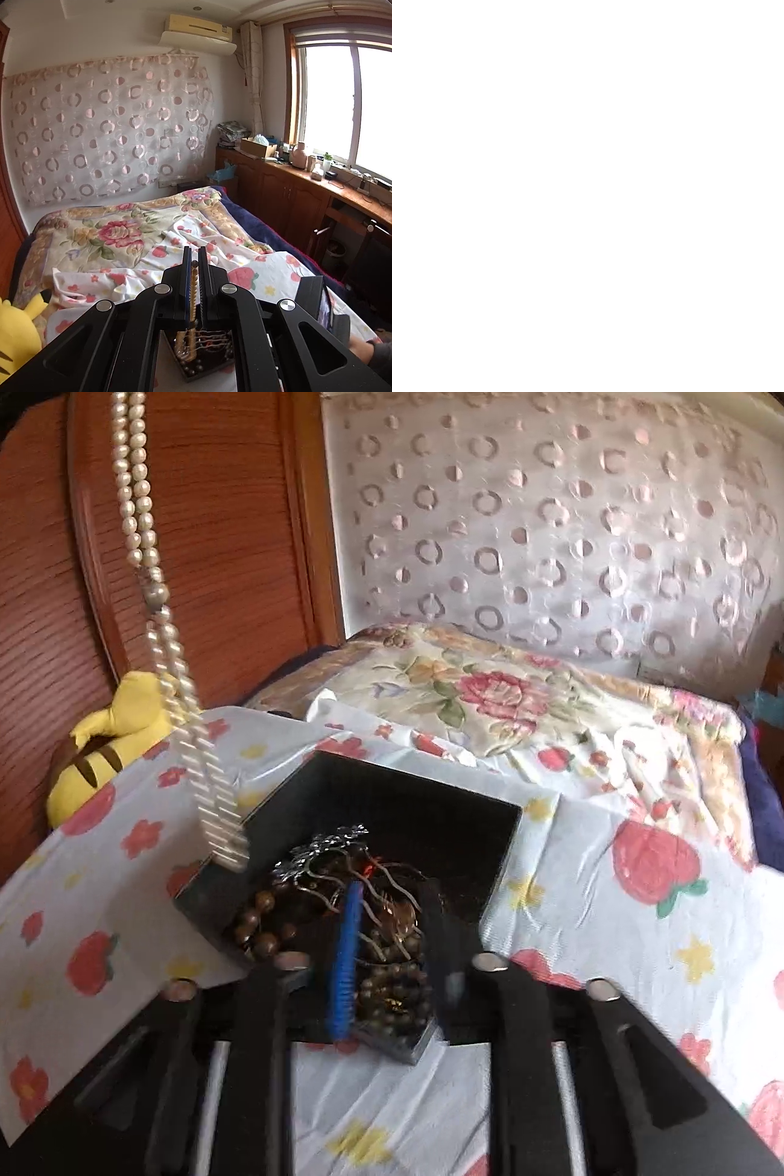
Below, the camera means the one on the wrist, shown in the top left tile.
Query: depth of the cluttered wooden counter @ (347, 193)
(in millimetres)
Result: 1051 mm
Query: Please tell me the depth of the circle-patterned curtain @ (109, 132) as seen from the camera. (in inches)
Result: 66.1 in
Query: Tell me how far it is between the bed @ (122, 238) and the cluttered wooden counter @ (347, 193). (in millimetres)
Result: 1555 mm
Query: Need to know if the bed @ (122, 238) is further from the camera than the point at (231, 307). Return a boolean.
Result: true
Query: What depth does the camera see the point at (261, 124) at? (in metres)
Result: 1.994 m
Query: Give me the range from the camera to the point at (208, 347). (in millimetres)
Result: 244 mm
